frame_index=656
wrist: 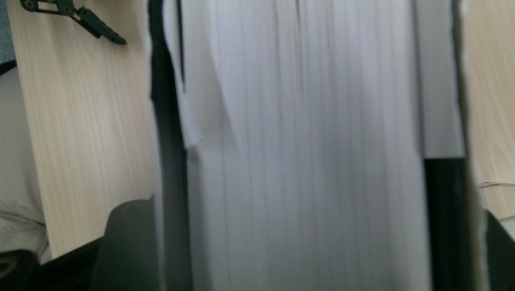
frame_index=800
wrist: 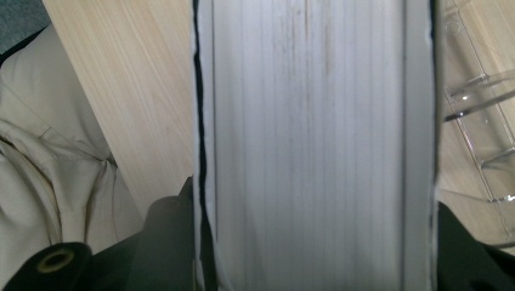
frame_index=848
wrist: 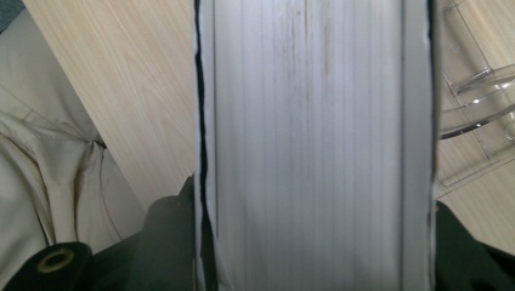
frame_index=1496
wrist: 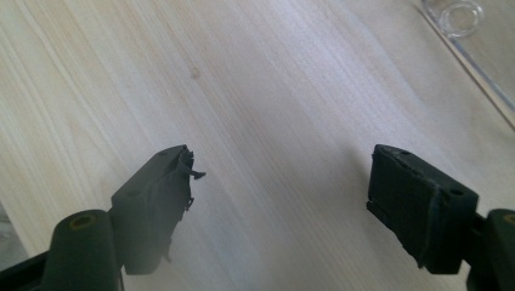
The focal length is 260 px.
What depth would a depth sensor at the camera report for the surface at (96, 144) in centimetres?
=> 15.2
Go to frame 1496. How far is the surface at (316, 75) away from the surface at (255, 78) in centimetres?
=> 3.0
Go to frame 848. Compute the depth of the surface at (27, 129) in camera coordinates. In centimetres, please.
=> 35.1
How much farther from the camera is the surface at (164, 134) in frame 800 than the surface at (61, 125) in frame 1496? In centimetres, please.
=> 13.3
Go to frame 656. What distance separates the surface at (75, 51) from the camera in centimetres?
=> 24.8
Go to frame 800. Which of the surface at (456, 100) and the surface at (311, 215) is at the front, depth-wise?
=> surface at (311, 215)
